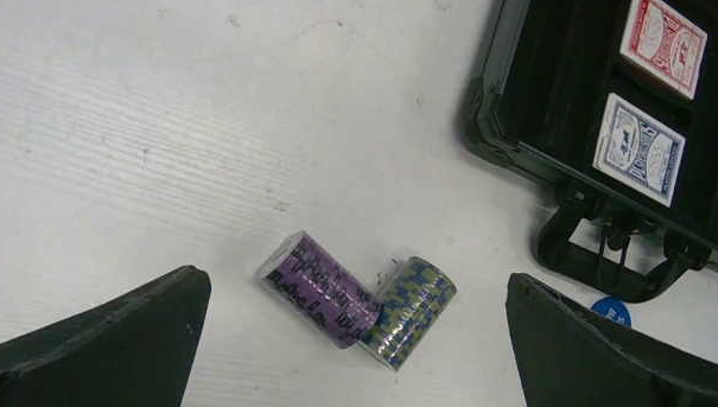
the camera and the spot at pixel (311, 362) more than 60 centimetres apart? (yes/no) No
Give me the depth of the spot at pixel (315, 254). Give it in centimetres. Roughly 30.2 centimetres
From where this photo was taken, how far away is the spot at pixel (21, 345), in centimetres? Roughly 8.8 centimetres
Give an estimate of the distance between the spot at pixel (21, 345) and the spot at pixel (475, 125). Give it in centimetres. Roughly 31.7 centimetres
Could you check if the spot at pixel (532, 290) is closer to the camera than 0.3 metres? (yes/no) Yes
